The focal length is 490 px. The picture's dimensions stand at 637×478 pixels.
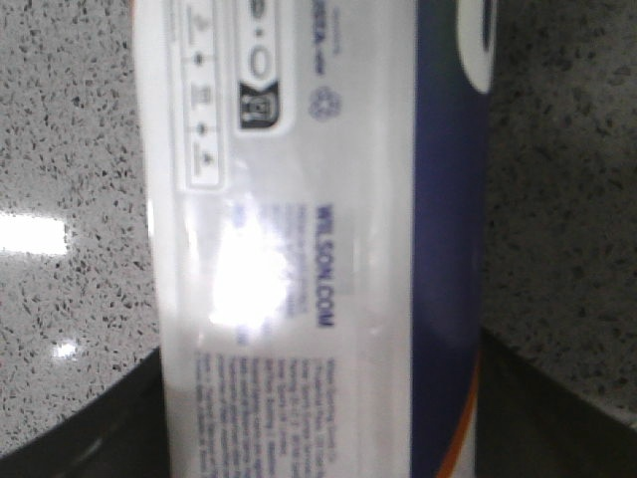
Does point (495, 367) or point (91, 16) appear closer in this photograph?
point (495, 367)

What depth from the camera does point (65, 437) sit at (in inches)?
2.84

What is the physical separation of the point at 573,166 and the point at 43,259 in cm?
18.2

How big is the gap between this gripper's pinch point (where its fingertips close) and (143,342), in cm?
9.2

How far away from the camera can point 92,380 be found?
18.9 cm

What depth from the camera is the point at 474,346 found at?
9.2cm

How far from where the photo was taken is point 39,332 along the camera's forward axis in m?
0.193

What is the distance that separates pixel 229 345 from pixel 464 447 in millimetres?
46

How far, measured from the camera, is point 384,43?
0.075m

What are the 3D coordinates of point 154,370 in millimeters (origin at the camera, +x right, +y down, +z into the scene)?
(-30, 27, 92)

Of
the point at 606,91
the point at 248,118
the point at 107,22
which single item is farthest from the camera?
the point at 107,22

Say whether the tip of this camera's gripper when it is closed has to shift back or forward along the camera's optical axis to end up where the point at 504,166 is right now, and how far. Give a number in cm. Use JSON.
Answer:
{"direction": "forward", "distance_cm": 2.0}

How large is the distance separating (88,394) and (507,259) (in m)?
0.161

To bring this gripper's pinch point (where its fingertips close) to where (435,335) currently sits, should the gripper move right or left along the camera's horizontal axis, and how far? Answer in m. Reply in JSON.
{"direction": "right", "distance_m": 0.018}

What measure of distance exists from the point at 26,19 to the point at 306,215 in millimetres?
155

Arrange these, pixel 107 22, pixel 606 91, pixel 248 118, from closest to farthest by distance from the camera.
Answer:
pixel 248 118, pixel 606 91, pixel 107 22

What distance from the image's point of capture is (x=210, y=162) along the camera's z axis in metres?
0.078

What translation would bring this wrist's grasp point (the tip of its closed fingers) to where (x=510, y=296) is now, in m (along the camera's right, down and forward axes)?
(0.053, -0.012, 0.025)

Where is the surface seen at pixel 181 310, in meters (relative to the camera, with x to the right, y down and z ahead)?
(-0.023, 0.014, 0.083)

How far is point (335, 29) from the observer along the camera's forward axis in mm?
66

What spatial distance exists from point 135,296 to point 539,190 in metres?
0.138

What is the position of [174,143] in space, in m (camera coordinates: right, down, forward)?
(-0.023, -0.014, 0.080)

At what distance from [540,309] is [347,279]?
0.086 m

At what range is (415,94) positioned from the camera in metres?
0.079

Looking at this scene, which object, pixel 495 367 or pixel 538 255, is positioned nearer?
pixel 495 367

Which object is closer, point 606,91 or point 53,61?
point 606,91

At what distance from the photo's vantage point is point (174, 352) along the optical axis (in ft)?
0.282
